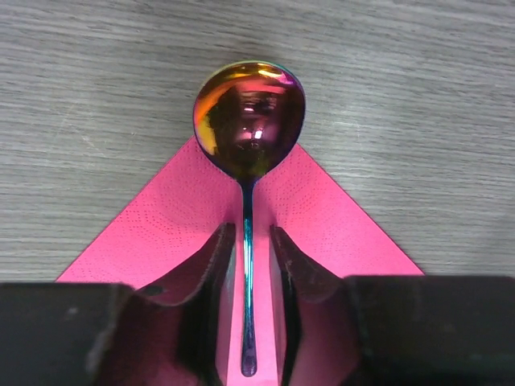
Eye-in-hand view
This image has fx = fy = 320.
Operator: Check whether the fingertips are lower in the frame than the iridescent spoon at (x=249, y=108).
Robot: yes
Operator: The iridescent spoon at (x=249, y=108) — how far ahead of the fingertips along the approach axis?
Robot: approx. 0.014 metres
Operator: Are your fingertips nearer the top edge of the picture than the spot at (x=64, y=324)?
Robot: yes
